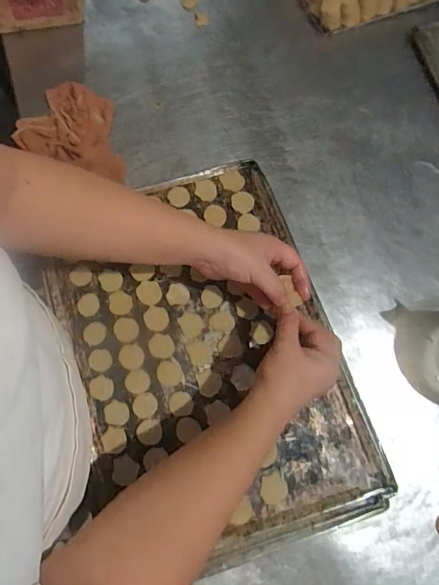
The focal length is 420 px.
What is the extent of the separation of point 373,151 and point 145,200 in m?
0.433

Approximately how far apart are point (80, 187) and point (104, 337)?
0.220m

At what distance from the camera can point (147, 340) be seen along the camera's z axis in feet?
1.791

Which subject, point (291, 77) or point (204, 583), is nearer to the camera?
point (204, 583)

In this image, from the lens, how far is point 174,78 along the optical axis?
66.9 cm

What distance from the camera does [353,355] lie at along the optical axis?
616mm

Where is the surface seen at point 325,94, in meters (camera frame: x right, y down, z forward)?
(0.167, -0.330, 0.708)

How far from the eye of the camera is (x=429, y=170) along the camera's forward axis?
0.708 meters

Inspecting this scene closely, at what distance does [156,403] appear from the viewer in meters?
0.539

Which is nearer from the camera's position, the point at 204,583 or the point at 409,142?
the point at 204,583

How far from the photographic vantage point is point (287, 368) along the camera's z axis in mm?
461

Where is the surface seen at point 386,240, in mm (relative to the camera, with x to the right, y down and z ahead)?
(238, -83, 669)

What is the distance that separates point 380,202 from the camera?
2.226 feet

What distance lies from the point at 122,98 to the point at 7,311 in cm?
51.8

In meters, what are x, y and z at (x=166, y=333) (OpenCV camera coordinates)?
(-0.075, 0.050, 0.552)

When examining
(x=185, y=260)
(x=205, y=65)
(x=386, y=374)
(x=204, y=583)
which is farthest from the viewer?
(x=205, y=65)

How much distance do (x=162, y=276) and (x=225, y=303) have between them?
9.2 cm

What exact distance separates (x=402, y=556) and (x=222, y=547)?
21.9 centimetres

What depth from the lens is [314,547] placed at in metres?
0.555

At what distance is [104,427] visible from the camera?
1.706 feet

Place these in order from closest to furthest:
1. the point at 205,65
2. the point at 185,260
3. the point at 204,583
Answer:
the point at 185,260 → the point at 204,583 → the point at 205,65

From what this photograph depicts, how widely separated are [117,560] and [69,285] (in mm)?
318

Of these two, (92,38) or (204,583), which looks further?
(92,38)
